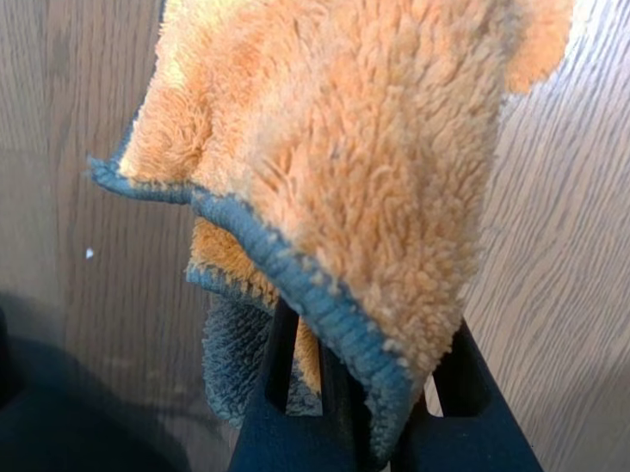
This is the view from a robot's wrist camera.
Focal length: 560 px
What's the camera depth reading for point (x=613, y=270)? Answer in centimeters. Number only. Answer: 44.8
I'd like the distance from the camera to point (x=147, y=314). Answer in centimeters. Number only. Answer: 50.2
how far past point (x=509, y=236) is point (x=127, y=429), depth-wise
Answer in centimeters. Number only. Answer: 11.5
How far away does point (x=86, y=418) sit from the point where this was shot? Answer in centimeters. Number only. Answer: 48.0
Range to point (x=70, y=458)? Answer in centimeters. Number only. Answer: 42.9
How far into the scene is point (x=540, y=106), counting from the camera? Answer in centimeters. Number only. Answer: 40.6
